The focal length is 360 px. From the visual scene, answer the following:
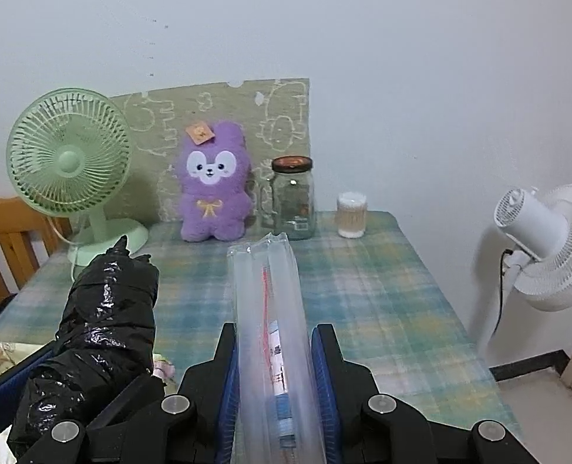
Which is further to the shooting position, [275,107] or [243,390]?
[275,107]

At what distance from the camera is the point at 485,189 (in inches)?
30.03

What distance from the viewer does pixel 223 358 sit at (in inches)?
3.81

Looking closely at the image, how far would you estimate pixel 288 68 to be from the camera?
2.090 ft

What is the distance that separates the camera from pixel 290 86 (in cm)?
65.2

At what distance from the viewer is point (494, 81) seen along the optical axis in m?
0.651

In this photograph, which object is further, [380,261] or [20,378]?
[380,261]

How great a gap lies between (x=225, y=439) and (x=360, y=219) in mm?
596

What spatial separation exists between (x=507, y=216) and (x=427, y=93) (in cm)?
29.6

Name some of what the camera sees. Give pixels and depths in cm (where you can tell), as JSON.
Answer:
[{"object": "white fan", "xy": [556, 246], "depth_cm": 59.4}, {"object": "clear plastic bag pack", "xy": [280, 369]}]

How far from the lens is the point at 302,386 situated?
0.097 meters

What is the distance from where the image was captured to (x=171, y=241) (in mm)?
668

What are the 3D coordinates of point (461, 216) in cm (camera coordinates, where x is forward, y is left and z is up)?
(78.9, -41.7, 4.0)

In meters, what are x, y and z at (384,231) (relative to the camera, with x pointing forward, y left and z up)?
(0.680, -0.190, 0.002)

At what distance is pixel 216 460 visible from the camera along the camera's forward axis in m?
0.065

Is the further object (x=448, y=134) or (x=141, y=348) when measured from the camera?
(x=448, y=134)

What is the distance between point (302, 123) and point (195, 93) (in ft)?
0.707
